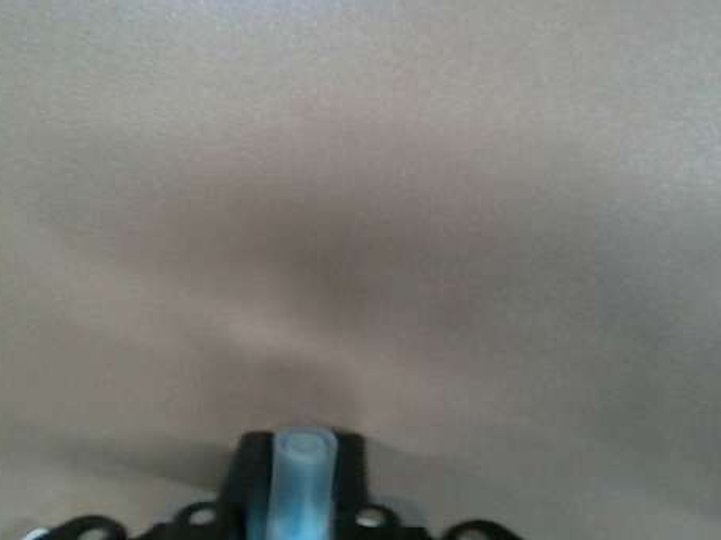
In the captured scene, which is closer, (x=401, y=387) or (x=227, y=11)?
(x=227, y=11)

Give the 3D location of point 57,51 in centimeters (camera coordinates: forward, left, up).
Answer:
(12.5, 6.4, 4.6)

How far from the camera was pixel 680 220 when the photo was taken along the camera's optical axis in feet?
0.459

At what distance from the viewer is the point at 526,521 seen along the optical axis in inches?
6.46

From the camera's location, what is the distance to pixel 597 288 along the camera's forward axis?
144 millimetres

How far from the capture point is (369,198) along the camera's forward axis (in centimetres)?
13.7

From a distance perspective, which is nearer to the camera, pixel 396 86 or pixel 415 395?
pixel 396 86

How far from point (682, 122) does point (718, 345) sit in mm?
56

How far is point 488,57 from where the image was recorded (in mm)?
128

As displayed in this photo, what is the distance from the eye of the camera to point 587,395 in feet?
0.502

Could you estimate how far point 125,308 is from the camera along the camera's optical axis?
14.3 centimetres

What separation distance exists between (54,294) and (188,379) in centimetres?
3.7

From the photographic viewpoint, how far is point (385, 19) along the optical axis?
4.93 inches

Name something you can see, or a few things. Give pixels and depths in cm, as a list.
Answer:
- blue marker (297, 518): 14.3 cm

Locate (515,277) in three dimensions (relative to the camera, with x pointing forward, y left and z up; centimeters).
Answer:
(14.3, -3.6, -0.2)

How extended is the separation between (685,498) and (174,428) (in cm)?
13.4

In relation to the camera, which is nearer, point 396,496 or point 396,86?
point 396,86

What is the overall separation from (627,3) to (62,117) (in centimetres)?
12.2
